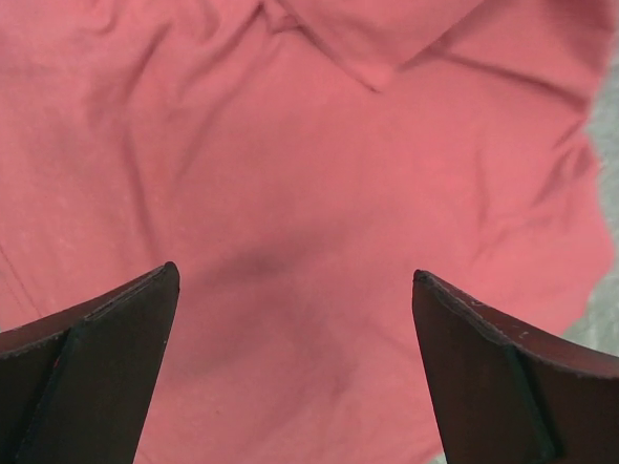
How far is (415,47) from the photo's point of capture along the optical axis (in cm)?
34.7

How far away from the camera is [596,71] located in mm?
431

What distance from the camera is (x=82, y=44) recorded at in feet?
0.842

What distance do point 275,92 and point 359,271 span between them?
14.8 cm

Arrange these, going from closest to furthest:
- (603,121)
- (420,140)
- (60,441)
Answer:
(60,441) < (420,140) < (603,121)

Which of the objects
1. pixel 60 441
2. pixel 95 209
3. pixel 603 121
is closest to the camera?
pixel 60 441

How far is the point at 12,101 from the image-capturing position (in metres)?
0.242

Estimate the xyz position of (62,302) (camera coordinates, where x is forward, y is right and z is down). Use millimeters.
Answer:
(246, -149, 43)

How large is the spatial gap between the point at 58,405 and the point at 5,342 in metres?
0.016

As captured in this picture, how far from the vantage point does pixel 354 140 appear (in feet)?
1.058

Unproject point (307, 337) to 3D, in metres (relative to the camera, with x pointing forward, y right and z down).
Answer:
(0.300, -0.001, 0.077)

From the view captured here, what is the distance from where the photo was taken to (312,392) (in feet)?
0.981

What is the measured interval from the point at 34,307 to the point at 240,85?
0.194 m

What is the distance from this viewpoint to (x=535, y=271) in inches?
15.11

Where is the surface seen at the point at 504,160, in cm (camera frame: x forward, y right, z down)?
(37.8, 18.0, -6.7)

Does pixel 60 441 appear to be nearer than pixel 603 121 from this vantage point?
Yes

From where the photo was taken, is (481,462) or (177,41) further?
(177,41)

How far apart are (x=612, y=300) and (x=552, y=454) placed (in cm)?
45.0

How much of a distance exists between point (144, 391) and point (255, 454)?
0.633 feet

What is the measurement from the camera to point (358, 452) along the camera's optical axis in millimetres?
310

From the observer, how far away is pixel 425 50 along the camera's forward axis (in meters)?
0.352

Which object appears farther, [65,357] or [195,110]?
[195,110]

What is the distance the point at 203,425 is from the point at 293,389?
65mm
